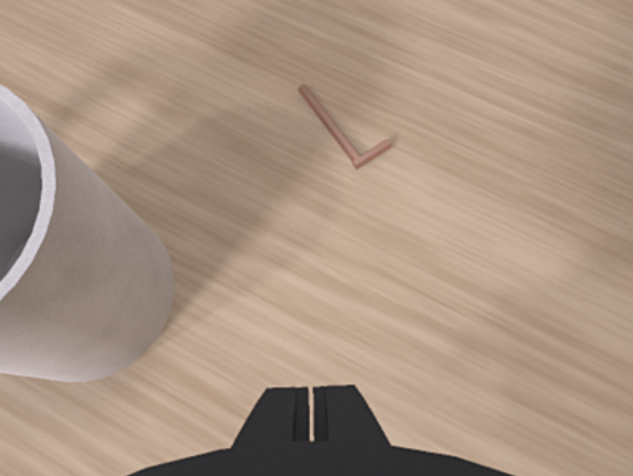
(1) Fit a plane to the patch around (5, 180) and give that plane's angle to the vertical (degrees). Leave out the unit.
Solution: 0
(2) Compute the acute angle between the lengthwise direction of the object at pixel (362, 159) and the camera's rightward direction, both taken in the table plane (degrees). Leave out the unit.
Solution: 56
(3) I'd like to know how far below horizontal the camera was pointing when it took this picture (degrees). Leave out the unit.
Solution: 71
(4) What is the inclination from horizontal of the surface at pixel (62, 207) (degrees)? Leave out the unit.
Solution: 90
